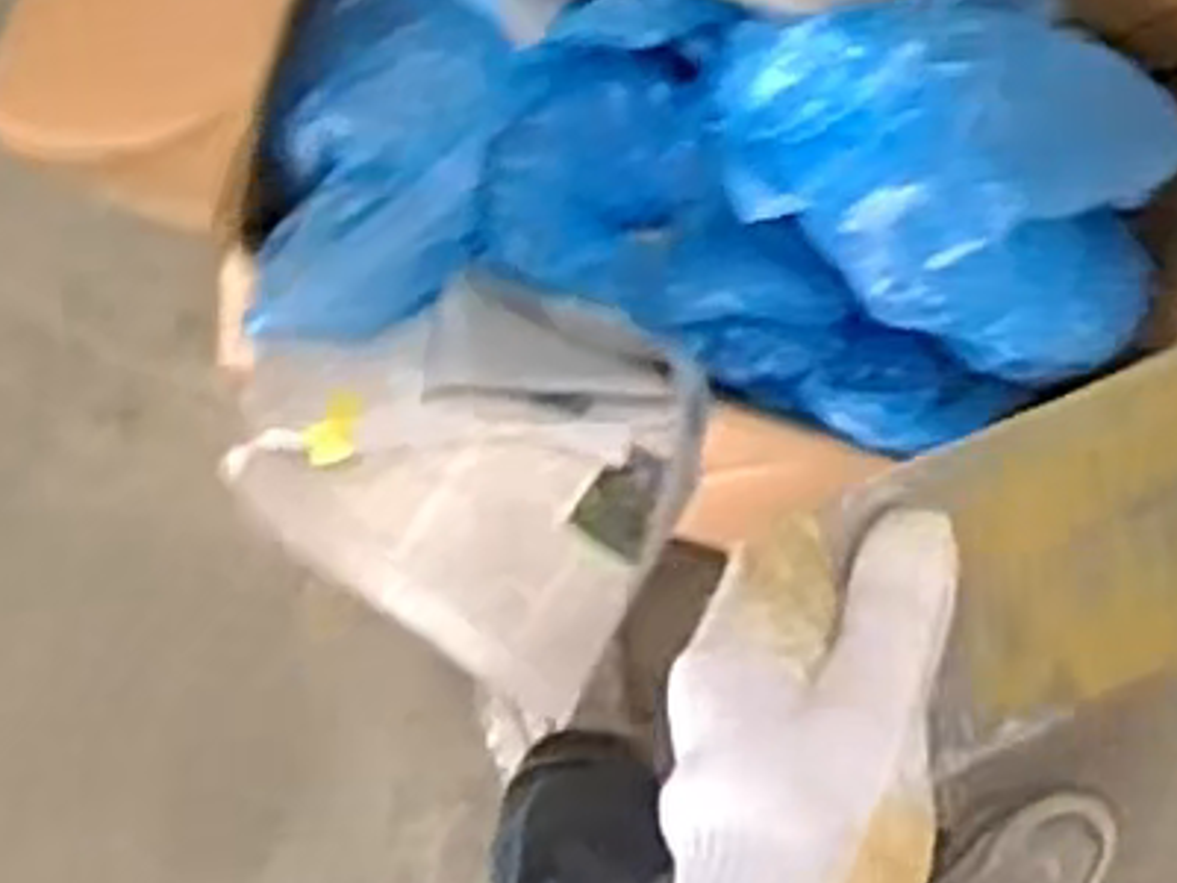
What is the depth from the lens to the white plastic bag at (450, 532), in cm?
100.3
